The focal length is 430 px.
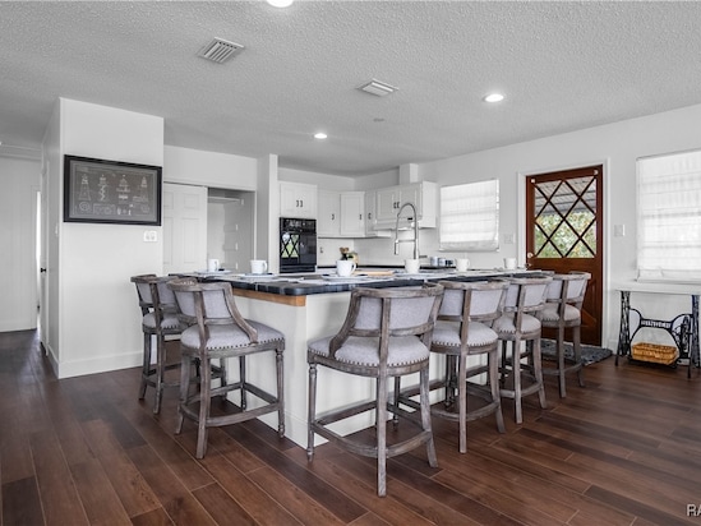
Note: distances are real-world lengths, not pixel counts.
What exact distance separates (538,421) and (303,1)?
109 inches

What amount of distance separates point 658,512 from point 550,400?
134 centimetres

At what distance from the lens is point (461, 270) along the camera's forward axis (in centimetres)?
364

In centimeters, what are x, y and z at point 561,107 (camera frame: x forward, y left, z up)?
(394, -198, 145)

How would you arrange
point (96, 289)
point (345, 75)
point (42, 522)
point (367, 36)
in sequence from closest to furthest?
point (42, 522)
point (367, 36)
point (345, 75)
point (96, 289)

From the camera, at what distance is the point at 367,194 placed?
7.10 metres

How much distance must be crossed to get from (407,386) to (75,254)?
3111mm

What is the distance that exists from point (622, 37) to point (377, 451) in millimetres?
2871

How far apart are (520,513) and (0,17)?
3660 millimetres

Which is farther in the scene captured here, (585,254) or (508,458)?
(585,254)

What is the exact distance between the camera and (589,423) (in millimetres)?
2546

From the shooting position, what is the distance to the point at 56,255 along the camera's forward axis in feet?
13.1

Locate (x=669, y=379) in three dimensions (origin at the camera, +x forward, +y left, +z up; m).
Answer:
(3.45, -2.64, -0.97)

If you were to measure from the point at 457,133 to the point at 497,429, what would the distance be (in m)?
3.40

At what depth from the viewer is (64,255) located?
3.81 meters

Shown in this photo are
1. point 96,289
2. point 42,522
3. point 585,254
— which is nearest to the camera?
point 42,522

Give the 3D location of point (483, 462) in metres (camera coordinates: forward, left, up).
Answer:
(2.08, -0.65, -0.98)

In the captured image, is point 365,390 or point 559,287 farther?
point 559,287

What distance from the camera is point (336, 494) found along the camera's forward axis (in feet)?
6.00

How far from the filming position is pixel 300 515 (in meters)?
1.69

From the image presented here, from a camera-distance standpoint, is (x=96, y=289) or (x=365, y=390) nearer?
(x=365, y=390)

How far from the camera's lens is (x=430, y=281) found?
264 centimetres

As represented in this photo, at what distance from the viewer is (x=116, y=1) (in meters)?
2.35
